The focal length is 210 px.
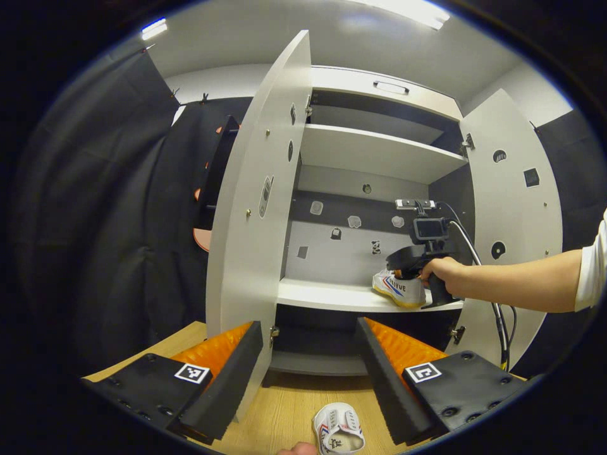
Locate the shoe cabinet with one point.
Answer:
(373, 151)

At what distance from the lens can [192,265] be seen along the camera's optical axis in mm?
798

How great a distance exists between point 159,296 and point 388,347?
98.7cm

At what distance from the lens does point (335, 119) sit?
0.624 meters

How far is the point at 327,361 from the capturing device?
15.03 inches

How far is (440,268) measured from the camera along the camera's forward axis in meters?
0.271

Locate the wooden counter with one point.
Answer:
[278, 404]

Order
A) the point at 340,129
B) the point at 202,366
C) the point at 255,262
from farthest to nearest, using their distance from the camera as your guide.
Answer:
1. the point at 340,129
2. the point at 255,262
3. the point at 202,366

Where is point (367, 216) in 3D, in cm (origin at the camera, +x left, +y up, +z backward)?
(-22.1, 4.4, -67.7)

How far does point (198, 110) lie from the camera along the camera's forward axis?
0.855 metres

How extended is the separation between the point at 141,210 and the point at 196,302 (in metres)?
0.536

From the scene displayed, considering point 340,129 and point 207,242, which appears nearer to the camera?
point 340,129

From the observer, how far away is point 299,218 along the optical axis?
69.0cm

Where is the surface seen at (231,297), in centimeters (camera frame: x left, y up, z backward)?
(6.0, -6.6, -15.1)

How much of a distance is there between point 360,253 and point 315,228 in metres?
0.184

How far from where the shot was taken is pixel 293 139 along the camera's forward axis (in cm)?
32.4

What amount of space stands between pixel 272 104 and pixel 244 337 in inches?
9.63

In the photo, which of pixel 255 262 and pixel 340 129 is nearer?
pixel 255 262

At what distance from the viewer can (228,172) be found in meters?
0.145
